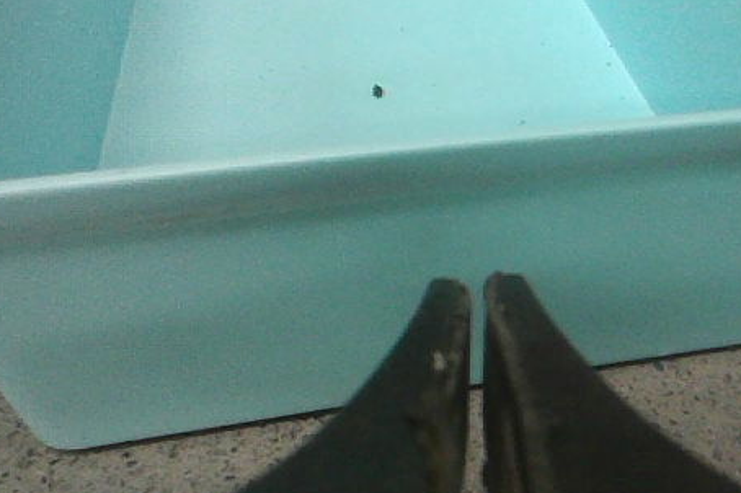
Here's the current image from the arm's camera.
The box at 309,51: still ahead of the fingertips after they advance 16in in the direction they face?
No.

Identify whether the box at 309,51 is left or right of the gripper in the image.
Left.

